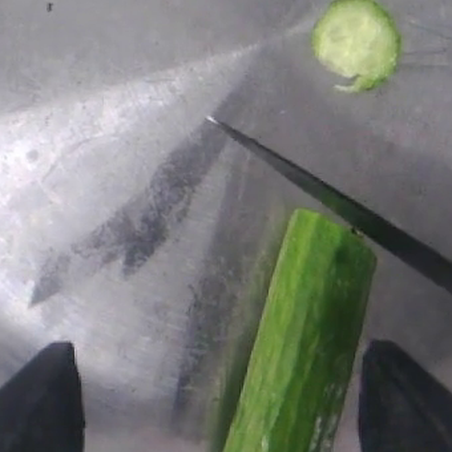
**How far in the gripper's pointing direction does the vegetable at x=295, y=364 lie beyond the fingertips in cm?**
1.6 cm.

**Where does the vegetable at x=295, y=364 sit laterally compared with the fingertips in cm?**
1.5 cm to the right.

